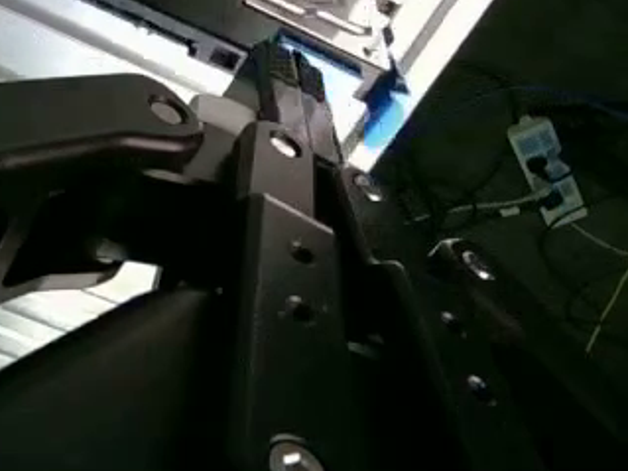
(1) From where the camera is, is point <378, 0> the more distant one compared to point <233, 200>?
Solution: yes
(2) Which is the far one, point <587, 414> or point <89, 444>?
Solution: point <587, 414>
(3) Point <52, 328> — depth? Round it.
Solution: approximately 49 centimetres
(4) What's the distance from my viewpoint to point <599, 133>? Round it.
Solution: approximately 137 centimetres
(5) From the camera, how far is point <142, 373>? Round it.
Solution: approximately 8 centimetres
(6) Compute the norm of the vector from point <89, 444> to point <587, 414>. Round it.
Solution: approximately 7 centimetres
